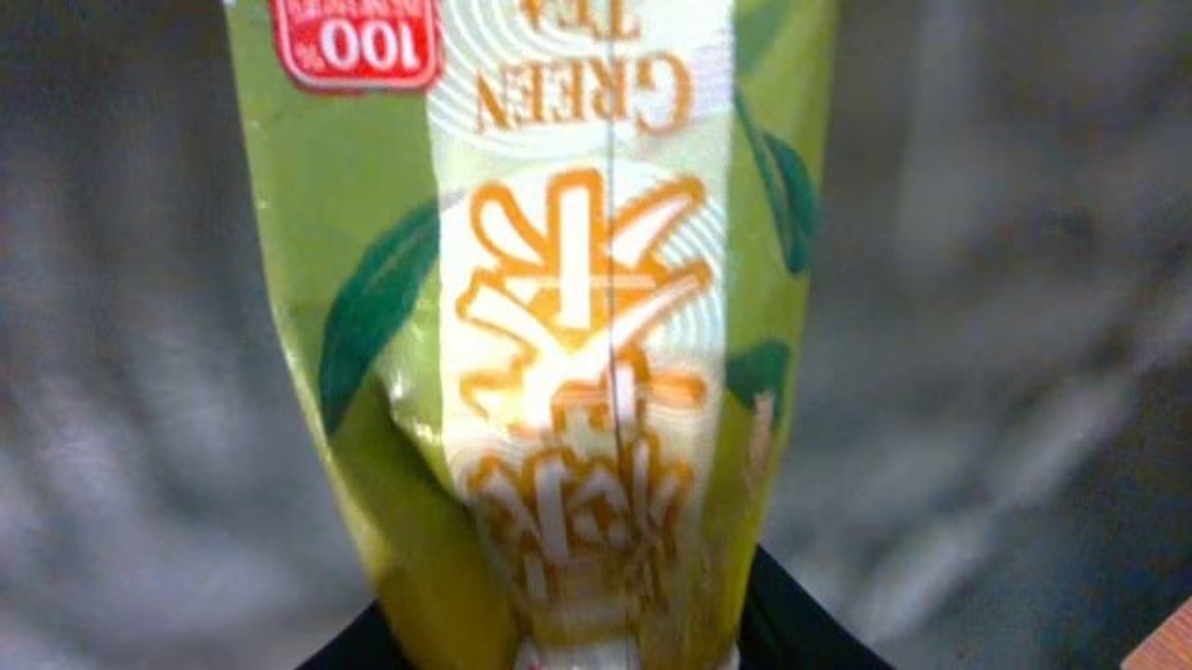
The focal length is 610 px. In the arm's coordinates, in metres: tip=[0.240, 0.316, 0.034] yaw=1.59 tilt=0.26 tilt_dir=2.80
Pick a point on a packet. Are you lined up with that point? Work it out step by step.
Packet: at (535, 159)
Going straight down, the gripper lands at: (582, 493)
Gap right in the image ≈ -0.008 m
Gap up in the image ≈ 0.057 m
Image right, in the arm's axes = (cos(yaw), sin(yaw)) = (cos(1.59), sin(1.59)) = (-0.019, 1.000)
Image up, in the arm's axes = (-sin(yaw), cos(yaw)) = (-1.000, -0.019)
Move = gap right * image right + gap up * image up = -0.008 * (-0.019, 1.000) + 0.057 * (-1.000, -0.019) = (-0.057, -0.009) m
Goal = tip + move = (0.240, 0.316) + (-0.057, -0.009) = (0.183, 0.307) m
Length of the move = sqrt((-0.057)^2 + (-0.009)^2) = 0.058 m
Lined up (within 0.02 m)? 0.058 >= 0.02, so no
